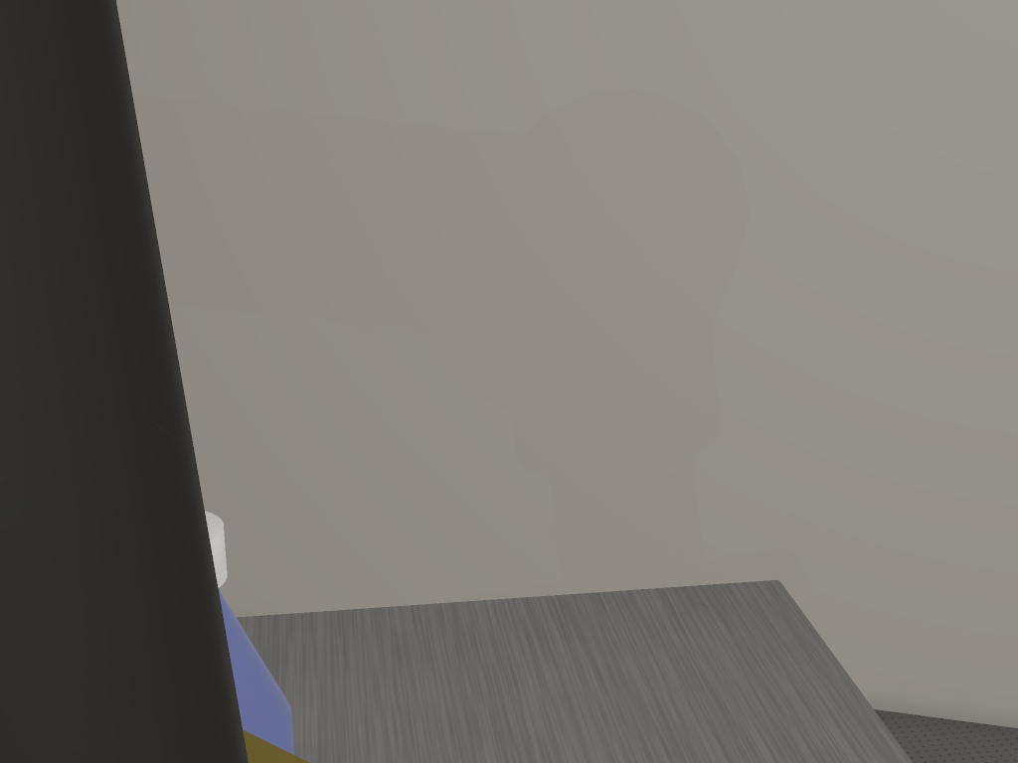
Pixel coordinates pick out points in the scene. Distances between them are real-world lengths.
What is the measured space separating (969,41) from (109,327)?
210.8 centimetres

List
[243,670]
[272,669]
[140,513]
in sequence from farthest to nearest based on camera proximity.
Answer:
[272,669] > [243,670] > [140,513]

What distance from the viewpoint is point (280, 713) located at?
1.253ft

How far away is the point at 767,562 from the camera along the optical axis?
8.159ft

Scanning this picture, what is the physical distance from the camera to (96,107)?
244mm

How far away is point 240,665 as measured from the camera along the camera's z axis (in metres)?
0.373

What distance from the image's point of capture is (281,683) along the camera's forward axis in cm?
65.7

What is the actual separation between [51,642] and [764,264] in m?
2.167

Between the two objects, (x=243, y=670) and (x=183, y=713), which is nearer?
(x=183, y=713)

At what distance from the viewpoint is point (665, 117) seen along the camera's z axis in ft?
7.657

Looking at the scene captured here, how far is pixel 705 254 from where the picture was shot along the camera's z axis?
237.5cm

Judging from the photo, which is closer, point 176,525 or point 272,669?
point 176,525

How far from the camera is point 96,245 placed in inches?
9.60

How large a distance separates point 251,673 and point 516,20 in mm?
2082

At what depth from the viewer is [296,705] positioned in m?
0.638

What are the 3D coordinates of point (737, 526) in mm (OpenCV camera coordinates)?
(367, 233, 2485)

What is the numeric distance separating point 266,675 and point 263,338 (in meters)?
2.298

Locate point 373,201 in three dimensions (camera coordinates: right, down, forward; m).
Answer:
(-0.221, -0.294, 2.516)

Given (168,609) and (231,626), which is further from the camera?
(231,626)

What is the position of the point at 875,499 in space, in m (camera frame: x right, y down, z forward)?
(0.570, 0.183, 2.403)

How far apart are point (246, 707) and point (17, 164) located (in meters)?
0.178

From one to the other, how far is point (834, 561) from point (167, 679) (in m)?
2.277

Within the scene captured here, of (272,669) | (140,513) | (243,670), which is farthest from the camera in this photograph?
(272,669)
